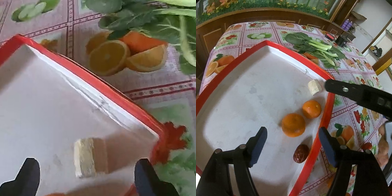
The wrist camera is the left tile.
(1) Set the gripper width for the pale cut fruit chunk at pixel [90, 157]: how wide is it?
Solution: around 0.024 meters
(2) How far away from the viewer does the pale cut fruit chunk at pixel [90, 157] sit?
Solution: around 0.145 meters
